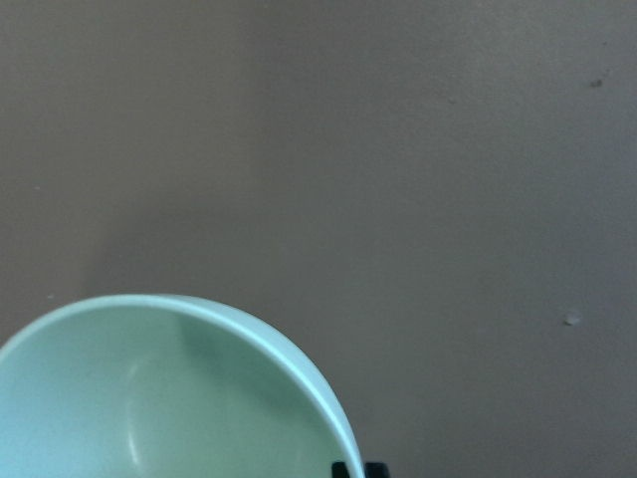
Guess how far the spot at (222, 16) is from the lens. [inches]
8.6
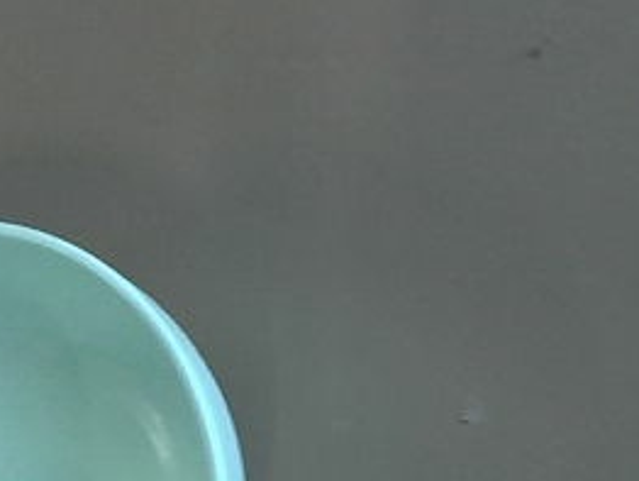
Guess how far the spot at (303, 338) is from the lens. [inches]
11.7
